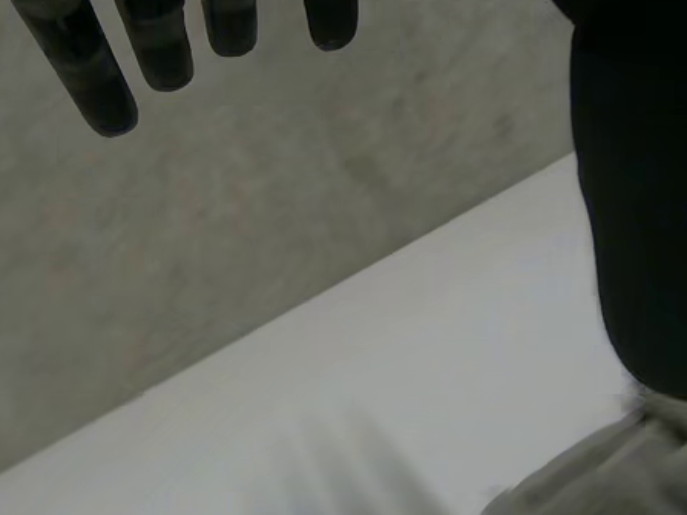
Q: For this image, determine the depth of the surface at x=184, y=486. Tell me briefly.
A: Close to 43.0 cm.
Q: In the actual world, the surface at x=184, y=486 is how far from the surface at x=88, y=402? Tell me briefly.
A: My estimate is 25.9 cm.
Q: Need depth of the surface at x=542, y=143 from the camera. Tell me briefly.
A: Maybe 74.2 cm.
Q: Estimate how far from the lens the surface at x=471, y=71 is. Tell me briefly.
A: Somewhere near 70.0 cm.
